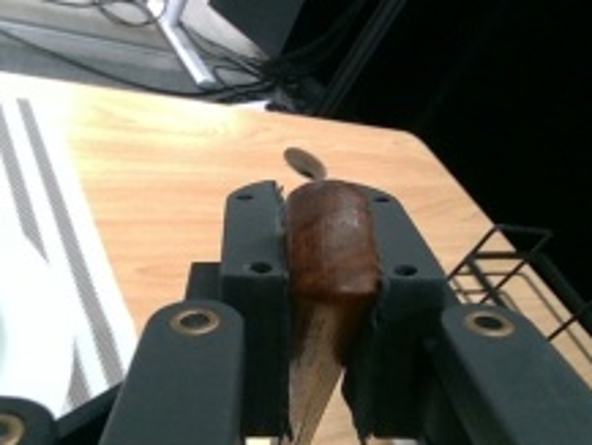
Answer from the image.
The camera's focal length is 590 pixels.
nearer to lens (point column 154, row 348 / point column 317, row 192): Point column 154, row 348.
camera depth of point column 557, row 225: 1.407 m.
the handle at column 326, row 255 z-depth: 0.089 m.
